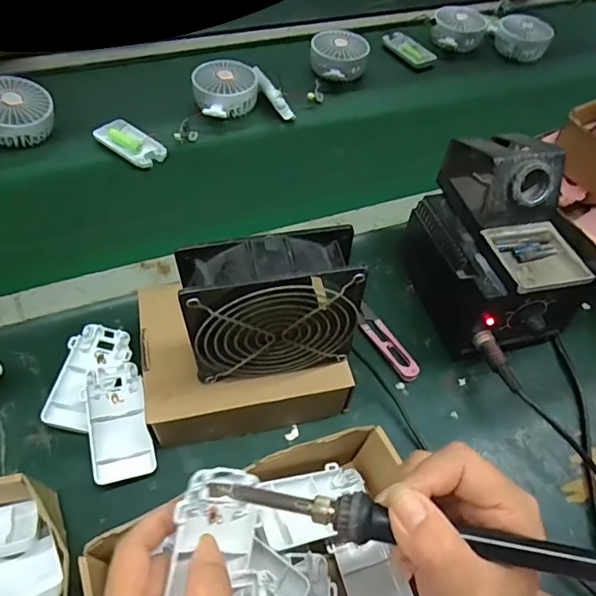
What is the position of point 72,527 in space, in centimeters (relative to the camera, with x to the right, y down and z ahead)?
(-16.6, 16.9, 36.6)

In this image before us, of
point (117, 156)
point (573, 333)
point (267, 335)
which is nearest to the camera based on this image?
point (267, 335)

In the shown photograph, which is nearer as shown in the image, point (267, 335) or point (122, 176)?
point (267, 335)

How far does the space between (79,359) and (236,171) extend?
0.331m

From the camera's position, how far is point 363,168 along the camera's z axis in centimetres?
66.7

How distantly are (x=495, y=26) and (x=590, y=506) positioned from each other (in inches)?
31.40

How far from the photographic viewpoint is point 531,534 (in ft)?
0.754

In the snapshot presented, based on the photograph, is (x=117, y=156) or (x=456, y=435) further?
(x=117, y=156)

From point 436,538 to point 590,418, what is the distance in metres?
0.312

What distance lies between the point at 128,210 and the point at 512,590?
1.883ft

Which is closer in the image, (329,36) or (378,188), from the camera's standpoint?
(378,188)

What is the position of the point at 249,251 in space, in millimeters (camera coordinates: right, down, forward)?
(-31, -29, 317)

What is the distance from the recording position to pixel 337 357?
1.314 ft

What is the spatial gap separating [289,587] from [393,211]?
41.2 centimetres

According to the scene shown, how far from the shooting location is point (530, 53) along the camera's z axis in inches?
33.33

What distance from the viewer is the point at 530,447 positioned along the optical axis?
43.1 centimetres

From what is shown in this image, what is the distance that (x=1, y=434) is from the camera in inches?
15.90

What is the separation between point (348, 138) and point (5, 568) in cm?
60.0

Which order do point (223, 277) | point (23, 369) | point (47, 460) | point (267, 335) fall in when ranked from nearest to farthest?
point (223, 277) < point (267, 335) < point (47, 460) < point (23, 369)

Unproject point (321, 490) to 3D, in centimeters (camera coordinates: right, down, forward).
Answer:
(1.7, 14.3, 37.0)

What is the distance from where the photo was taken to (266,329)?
34.2cm

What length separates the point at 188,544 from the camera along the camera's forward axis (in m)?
0.267

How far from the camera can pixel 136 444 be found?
0.393 metres
